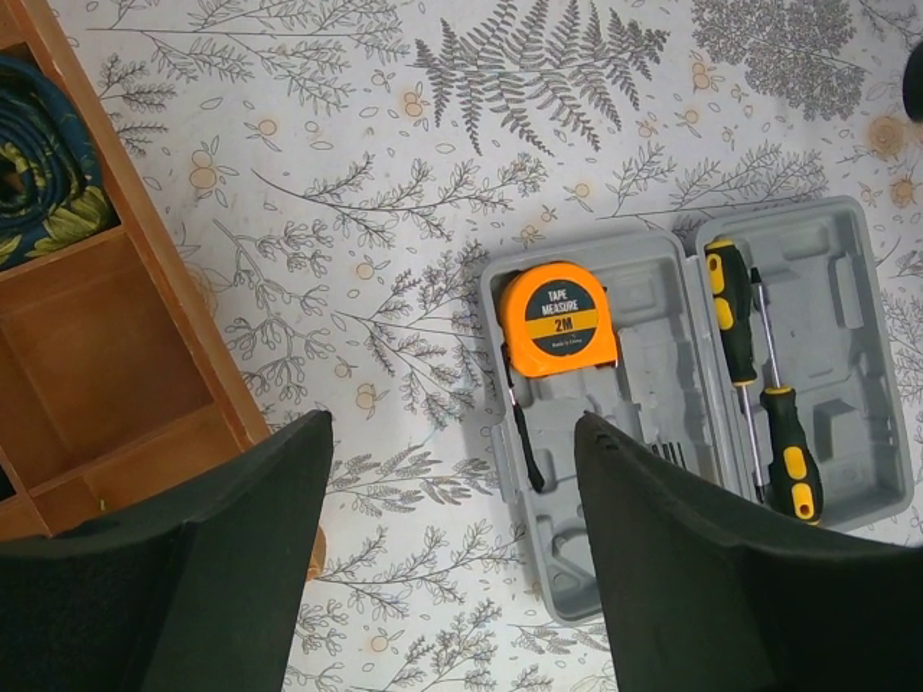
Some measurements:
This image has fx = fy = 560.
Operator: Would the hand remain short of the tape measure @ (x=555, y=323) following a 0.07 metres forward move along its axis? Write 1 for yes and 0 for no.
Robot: 1
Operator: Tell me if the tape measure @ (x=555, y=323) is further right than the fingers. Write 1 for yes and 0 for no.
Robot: 1
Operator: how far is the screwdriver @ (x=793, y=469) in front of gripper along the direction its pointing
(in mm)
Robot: 75 millimetres
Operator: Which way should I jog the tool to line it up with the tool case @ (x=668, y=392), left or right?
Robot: right
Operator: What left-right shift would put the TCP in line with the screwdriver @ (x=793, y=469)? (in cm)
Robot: right 19.7 centimetres
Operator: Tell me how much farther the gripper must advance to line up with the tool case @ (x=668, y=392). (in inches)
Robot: 4.4 inches
